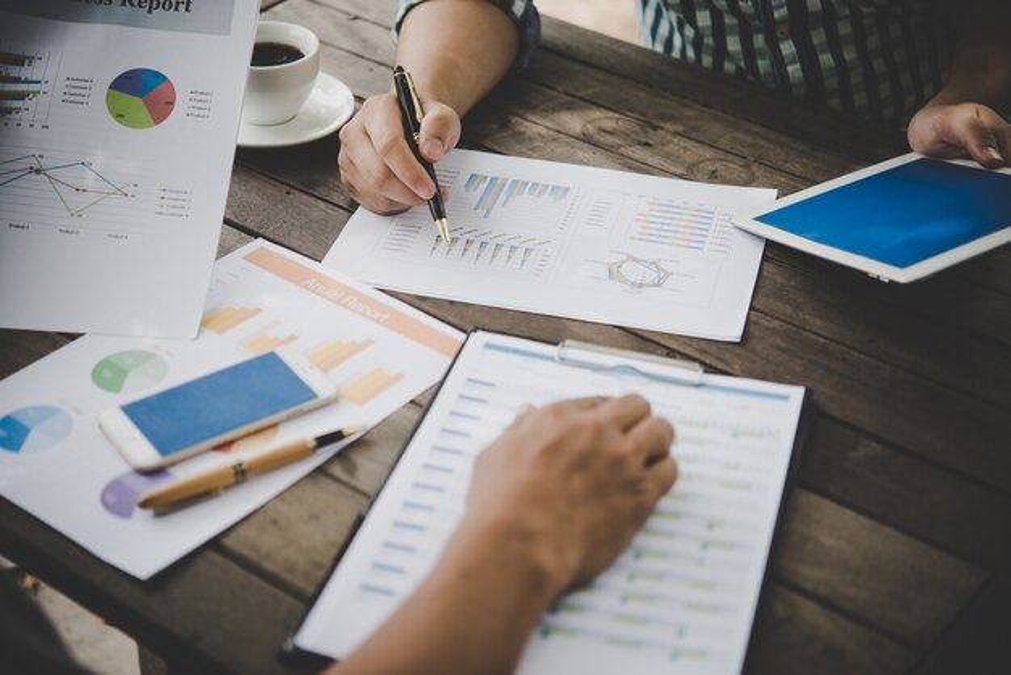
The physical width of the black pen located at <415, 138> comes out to 10mm.
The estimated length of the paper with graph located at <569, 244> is 281mm.
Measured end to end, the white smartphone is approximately 129mm.
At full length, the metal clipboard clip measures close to 90mm.
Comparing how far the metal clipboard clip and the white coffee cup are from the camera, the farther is the white coffee cup.
